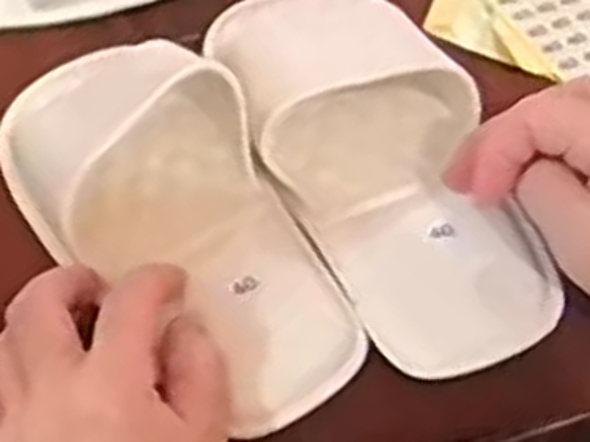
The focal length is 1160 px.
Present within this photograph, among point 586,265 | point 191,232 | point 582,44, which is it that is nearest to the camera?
point 586,265

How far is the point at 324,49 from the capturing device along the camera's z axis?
545 millimetres

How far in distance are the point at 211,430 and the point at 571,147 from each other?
0.168 metres

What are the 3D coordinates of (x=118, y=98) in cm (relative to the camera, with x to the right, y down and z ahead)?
(-7.7, -5.4, 52.8)

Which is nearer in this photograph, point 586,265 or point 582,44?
point 586,265

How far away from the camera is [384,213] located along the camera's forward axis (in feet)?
1.607

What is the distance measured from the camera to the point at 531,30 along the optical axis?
0.558 meters

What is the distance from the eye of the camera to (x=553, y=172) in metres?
0.432

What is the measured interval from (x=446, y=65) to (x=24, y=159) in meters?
0.193

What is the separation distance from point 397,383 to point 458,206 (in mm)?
80

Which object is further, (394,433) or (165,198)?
(165,198)

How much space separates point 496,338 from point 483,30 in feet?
0.599

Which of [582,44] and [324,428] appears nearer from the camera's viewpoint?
[324,428]

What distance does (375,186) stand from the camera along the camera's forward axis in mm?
501

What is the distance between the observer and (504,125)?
44.5 cm

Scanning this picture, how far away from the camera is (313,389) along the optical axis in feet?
1.438

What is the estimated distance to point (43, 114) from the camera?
0.548m

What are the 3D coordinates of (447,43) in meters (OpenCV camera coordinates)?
(0.074, -0.087, 0.565)

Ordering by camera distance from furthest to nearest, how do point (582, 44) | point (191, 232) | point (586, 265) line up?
point (582, 44) > point (191, 232) > point (586, 265)

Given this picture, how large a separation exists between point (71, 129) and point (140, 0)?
0.100 meters

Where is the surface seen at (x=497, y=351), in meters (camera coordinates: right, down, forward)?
(0.077, 0.050, 0.435)

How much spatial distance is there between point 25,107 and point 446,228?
8.47 inches

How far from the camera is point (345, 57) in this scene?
538mm
